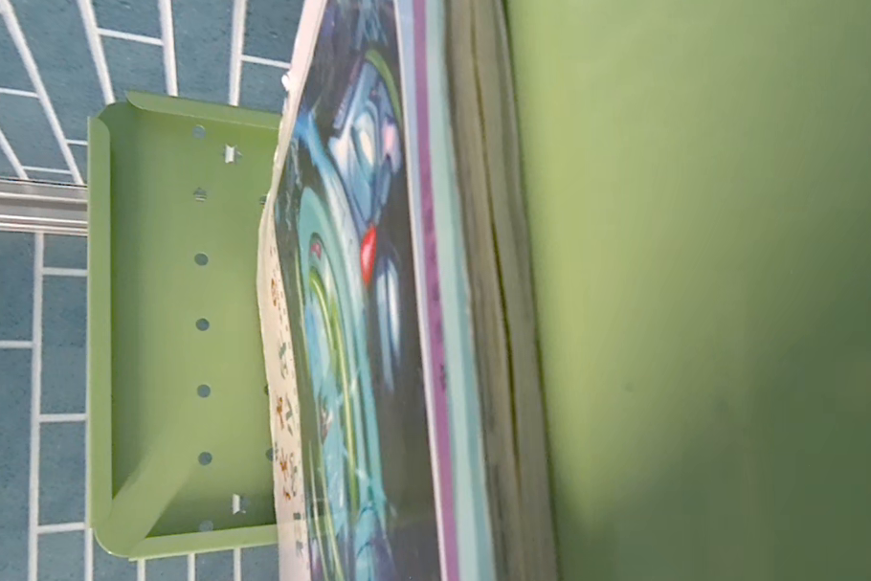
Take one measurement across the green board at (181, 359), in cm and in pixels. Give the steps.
Actual size ≈ 20.2 cm
Endpoints: (180, 553), (183, 99)
Size in pixels = √((183 - 180)² + (553 - 99)²) = 454 px
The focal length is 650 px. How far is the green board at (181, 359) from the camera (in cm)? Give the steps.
Depth = focal length · actual size / size in pixels = 650 · 20.2 / 454 = 28.9 cm
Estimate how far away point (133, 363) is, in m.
0.295
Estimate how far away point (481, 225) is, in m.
0.080
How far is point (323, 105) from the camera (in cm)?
15.7
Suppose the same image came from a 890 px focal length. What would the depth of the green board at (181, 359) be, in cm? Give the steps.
Depth = focal length · actual size / size in pixels = 890 · 20.2 / 454 = 39.6 cm
